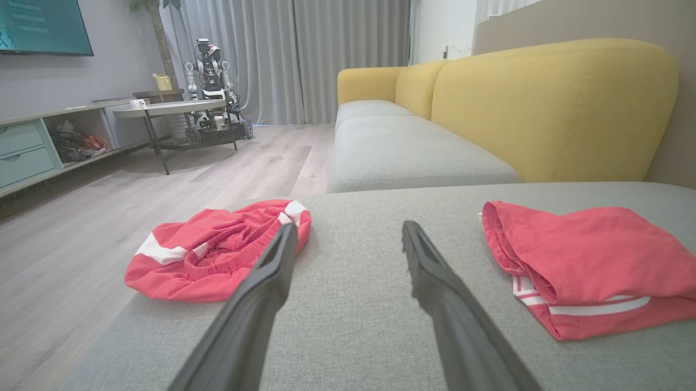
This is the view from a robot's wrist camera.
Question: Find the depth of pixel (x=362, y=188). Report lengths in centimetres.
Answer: ~75.4 centimetres

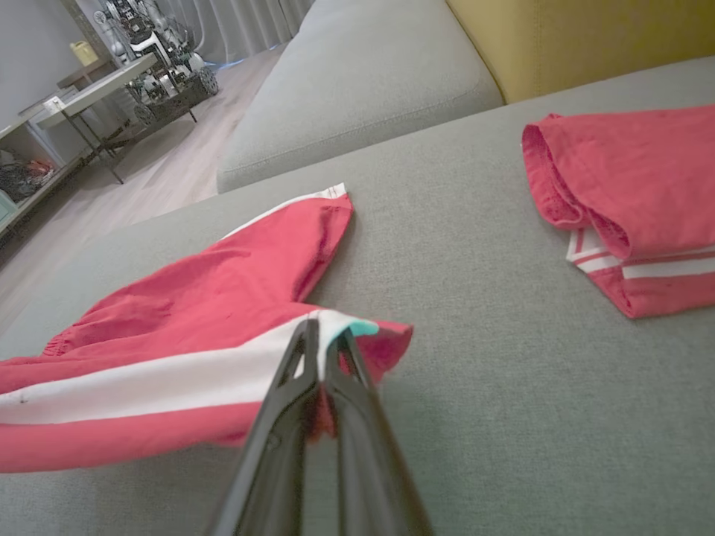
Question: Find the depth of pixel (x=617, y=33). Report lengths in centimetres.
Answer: ~52.4 centimetres

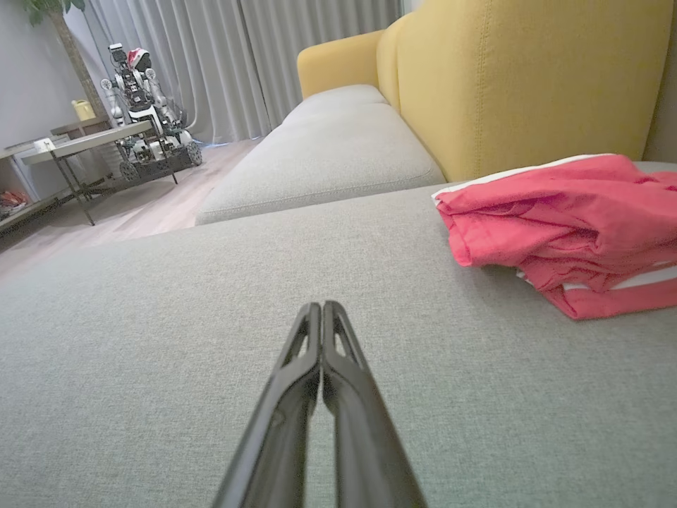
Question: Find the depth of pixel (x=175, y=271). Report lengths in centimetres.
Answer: ~40.2 centimetres

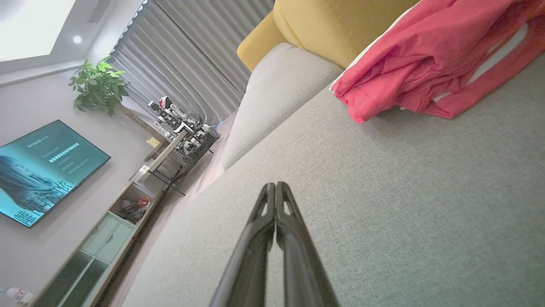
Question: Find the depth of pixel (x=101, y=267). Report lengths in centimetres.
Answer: ~189.9 centimetres

